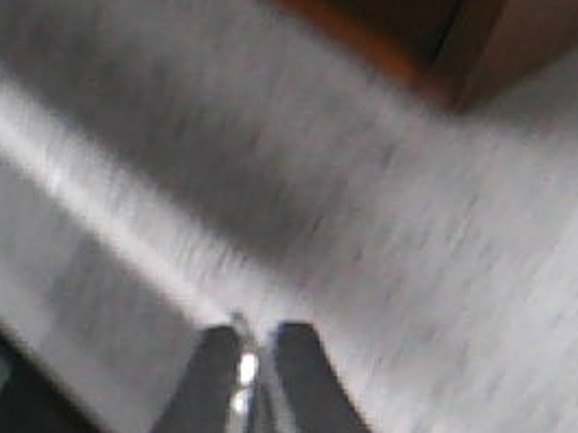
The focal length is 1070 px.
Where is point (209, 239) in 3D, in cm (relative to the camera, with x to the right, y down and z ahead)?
(-1.9, 0.5, 25.9)

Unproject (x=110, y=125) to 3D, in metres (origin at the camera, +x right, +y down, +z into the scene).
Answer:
(-0.047, -0.024, 0.282)

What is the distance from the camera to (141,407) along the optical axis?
258 mm

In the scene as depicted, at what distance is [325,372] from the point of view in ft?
0.329

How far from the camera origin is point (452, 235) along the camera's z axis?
0.289m

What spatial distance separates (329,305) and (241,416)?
0.533 ft

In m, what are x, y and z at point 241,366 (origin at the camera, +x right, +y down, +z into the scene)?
(-0.004, 0.014, 0.102)

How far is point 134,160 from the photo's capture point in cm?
27.4

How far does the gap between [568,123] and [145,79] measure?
0.141 m

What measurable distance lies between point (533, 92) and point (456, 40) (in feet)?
0.181

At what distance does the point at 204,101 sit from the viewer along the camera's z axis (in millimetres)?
302

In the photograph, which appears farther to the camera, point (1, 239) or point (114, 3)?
point (114, 3)

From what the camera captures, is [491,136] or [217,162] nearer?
[217,162]

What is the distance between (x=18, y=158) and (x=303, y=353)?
17.5cm

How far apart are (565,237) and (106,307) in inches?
5.13

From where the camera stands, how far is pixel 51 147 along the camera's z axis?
10.56 inches

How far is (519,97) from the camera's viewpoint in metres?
0.356

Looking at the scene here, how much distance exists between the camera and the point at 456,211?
0.297 meters

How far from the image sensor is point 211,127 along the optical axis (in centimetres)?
29.4

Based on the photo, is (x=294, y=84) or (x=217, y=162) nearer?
(x=217, y=162)
